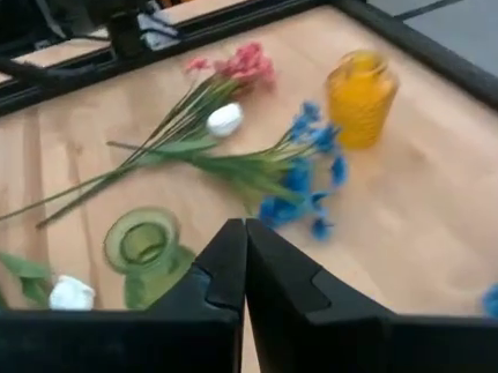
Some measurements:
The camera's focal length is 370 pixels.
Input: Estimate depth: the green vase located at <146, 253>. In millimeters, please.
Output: That's 234 mm.
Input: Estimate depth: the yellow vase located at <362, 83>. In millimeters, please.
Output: That's 383 mm.
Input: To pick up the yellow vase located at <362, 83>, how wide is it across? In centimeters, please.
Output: Close to 6.9 cm.
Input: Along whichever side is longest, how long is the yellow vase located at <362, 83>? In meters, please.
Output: 0.105 m, roughly.
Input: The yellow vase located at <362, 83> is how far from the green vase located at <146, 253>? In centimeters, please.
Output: Roughly 28.4 cm in a straight line.
